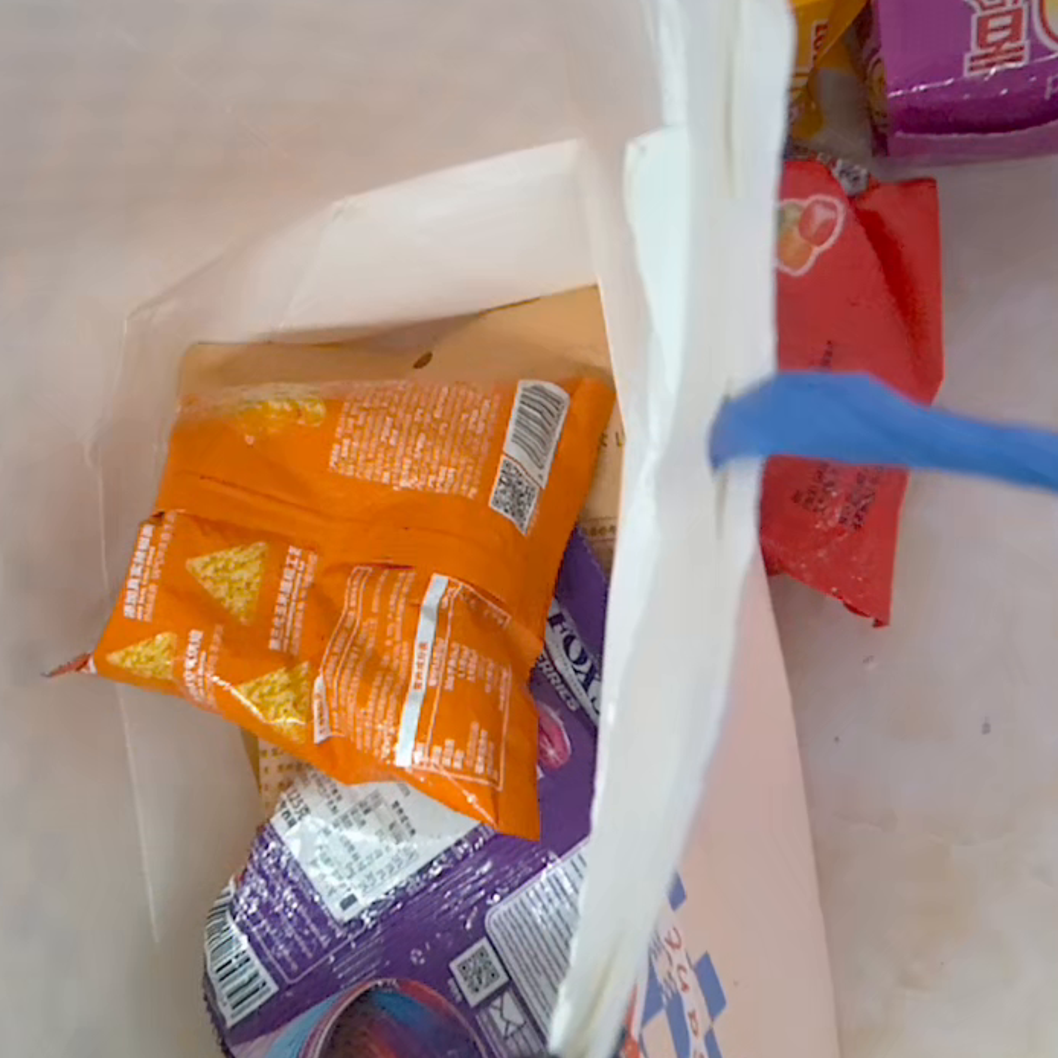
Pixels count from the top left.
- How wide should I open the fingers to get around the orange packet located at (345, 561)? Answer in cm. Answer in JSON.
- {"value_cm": 11}
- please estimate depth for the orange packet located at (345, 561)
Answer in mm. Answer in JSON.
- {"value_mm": 271}
